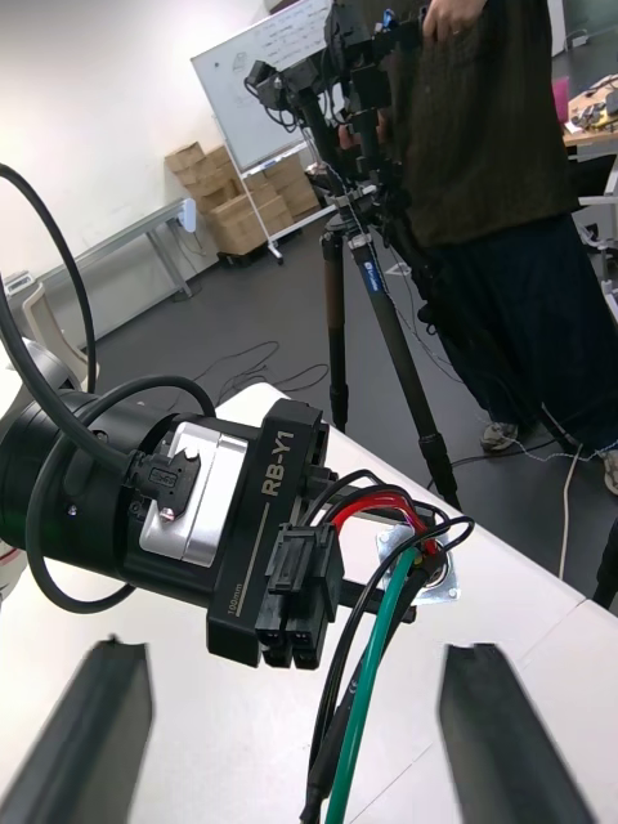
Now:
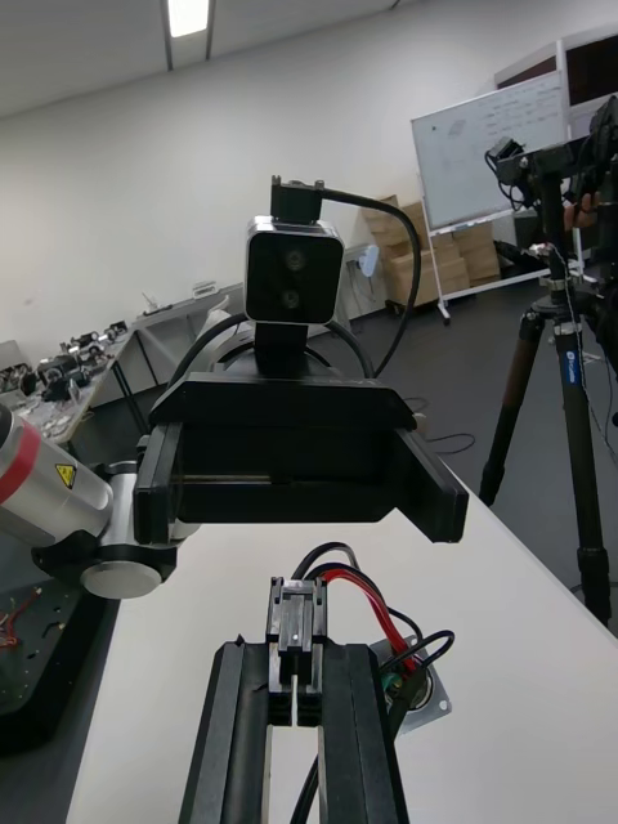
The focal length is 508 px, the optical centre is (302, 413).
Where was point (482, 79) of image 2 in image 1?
[252, 5]
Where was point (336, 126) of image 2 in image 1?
[113, 76]
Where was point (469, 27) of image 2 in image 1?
out of view
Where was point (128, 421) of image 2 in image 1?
out of view
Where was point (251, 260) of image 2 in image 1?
moved
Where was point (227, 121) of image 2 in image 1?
out of view
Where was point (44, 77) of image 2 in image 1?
out of view
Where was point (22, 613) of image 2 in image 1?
out of view
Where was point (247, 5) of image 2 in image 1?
out of view
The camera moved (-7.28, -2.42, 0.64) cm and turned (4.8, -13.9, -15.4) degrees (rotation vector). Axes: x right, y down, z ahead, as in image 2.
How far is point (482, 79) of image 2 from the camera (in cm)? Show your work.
Match in image 1: (252, 5)
Lens distortion: too large to triangulate
Estimated depth ≈ 477.1 cm
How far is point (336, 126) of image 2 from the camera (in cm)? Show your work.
Match in image 1: (113, 76)
Lens distortion: small
With the camera's turn undone = (113, 76) rotated by (-4.8, 13.9, 15.4) degrees = (329, 126)
Disparity in x = 329 − 336 = -7 px, too small to triangulate
Estimated depth ≈ 469.7 cm
